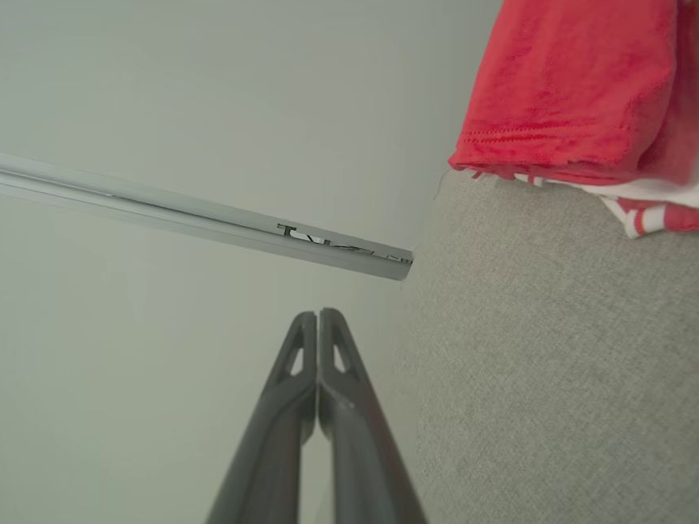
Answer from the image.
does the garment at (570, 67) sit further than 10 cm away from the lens yes
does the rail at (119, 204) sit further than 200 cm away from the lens no
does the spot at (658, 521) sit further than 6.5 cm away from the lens yes
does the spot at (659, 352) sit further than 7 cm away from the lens yes
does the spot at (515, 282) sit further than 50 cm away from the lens no
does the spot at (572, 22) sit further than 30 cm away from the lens no
